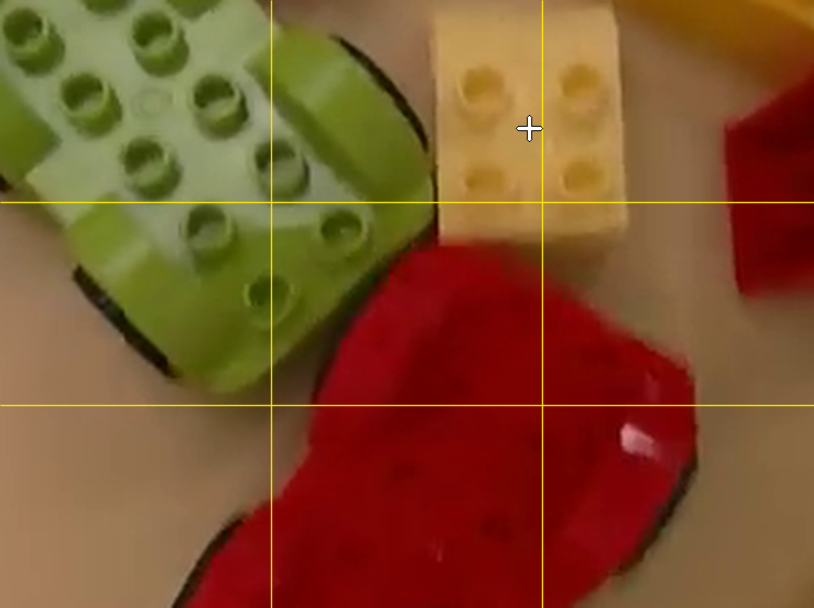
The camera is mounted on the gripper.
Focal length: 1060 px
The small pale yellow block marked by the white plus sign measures 0.033 m across.
